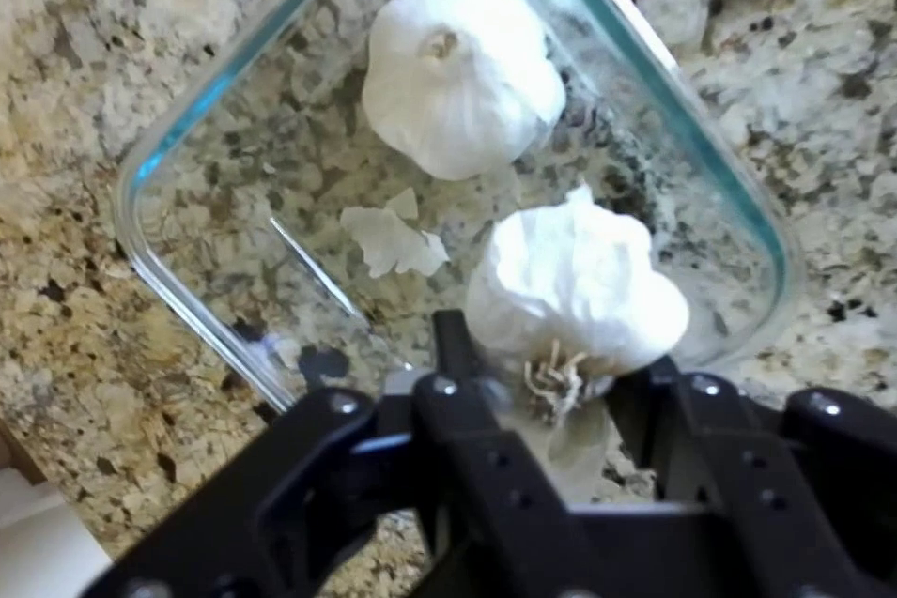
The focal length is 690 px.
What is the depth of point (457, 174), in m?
0.225
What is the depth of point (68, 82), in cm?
27.4
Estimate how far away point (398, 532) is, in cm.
33.6
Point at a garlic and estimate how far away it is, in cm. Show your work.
Position in the image: (465, 96)
Opposite edges: (362, 105), (546, 47)
Apparent size = sqrt((546 - 362)^2 + (105 - 47)^2) = 193 px
Real size: about 6.0 cm
Distance = focal length * real size / apparent size = 690 * 6.0 / 193 = 21.5 cm
